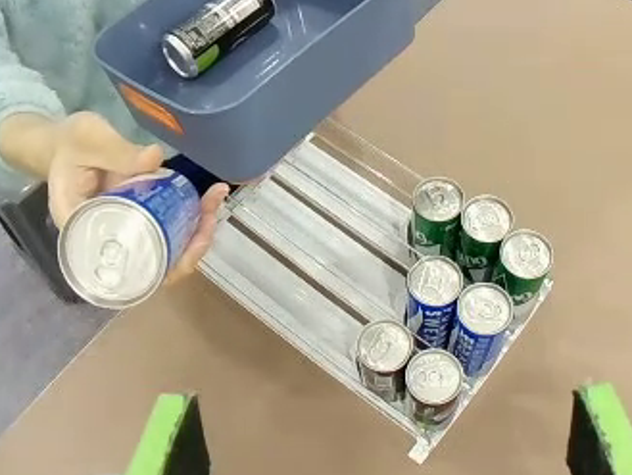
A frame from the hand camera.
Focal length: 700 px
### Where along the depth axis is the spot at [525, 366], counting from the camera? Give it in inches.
Approx. 28.6 in

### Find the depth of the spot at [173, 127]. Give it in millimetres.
Approx. 559 mm

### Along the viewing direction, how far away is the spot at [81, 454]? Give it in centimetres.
Approx. 72.6 cm

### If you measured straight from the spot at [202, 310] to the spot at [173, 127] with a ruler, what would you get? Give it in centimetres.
Approx. 29.5 cm

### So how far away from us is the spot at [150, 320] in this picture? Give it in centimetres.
Approx. 79.8 cm

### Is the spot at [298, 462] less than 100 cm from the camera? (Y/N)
Y

